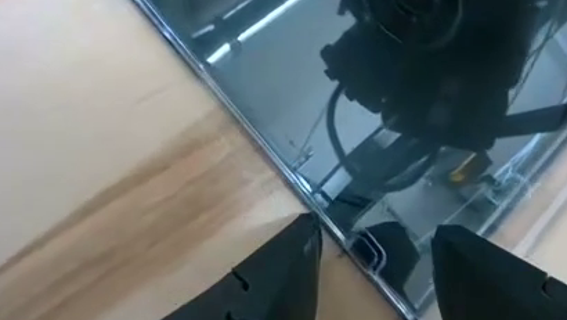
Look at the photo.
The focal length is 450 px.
How far is it from the point at column 445, row 31 over to the point at column 226, row 38?
A: 6.2 cm
B: 3.4 cm
A

What distance separates the point at column 212, row 230 from the camera?
A: 17.5 cm
B: 6.1 cm
C: 10.4 cm
D: 29.7 cm
C

What's the depth to the point at column 65, row 276?
A: 9.8 cm
B: 4.6 cm
A

Find the distance between the point at column 65, row 276 and the point at column 212, row 230.
A: 1.5 cm
B: 3.1 cm
B

